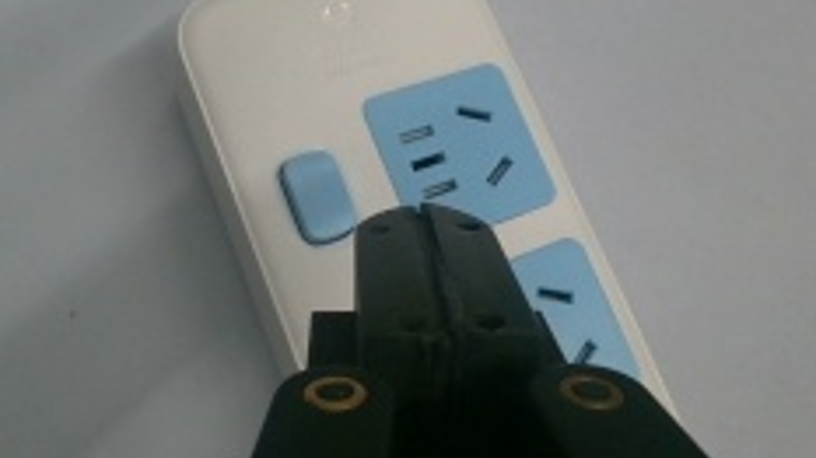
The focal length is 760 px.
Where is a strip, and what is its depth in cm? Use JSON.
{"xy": [358, 47], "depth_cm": 16.5}
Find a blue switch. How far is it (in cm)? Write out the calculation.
Location: (316, 194)
Opposite edges: (301, 157), (334, 238)
Apparent size = sqrt((334 - 301)^2 + (238 - 157)^2) = 87 px
Real size: about 1.8 cm
Distance from the camera = focal length * real size / apparent size = 760 * 1.8 / 87 = 15.7 cm
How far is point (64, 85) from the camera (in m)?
0.18
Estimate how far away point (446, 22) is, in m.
0.17
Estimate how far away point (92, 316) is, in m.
0.17
